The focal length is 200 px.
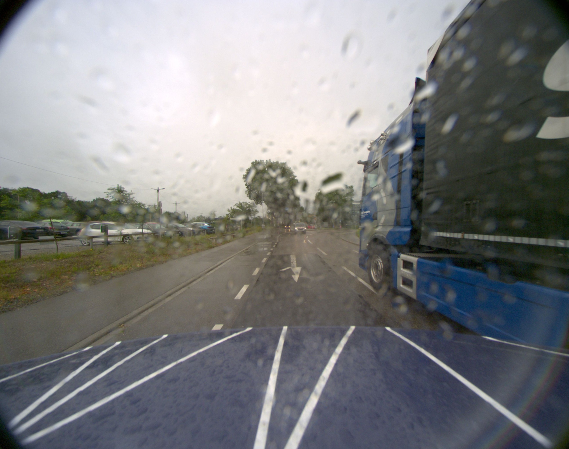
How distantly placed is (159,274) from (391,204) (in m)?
6.95

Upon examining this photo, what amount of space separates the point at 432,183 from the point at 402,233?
980 mm

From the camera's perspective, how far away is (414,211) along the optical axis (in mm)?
3162

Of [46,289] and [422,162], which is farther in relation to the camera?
[46,289]

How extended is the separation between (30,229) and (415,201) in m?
24.7

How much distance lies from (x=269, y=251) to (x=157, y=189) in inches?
1435

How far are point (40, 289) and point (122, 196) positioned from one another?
20.3 ft

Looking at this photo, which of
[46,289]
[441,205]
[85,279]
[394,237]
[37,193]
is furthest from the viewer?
[37,193]

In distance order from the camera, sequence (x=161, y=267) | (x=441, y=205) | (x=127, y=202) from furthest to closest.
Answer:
(x=127, y=202) > (x=161, y=267) > (x=441, y=205)

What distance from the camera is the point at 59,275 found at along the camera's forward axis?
524 centimetres

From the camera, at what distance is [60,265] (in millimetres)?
5748

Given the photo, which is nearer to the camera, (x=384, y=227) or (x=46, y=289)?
(x=384, y=227)

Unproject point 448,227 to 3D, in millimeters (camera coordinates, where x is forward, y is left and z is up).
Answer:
(2861, -2330, -17)

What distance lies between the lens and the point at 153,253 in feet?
28.4

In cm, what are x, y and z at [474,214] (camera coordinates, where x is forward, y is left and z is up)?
(210, -199, 12)

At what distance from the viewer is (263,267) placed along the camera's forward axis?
25.2 ft

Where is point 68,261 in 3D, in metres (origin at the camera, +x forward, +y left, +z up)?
(6.16, 6.70, -1.08)

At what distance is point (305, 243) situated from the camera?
49.8ft

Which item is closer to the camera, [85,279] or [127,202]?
[85,279]

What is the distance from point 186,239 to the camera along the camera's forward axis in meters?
14.6

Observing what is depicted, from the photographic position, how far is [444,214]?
290cm

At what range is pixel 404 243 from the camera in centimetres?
335

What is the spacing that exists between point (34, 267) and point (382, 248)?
9.09m
